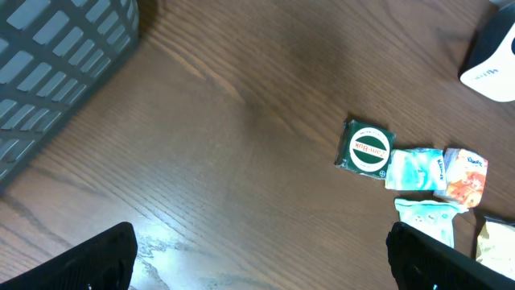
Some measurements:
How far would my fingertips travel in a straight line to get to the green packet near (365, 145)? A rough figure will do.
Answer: It's 273 millimetres.
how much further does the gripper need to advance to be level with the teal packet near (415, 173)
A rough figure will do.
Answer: Around 212 millimetres forward.
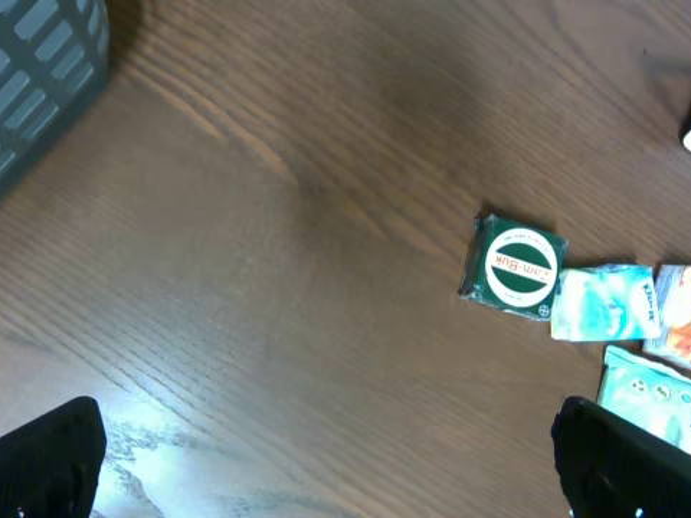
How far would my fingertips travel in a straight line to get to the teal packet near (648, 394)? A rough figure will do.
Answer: It's 354 millimetres.
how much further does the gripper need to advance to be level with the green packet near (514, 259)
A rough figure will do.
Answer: Around 227 millimetres forward.
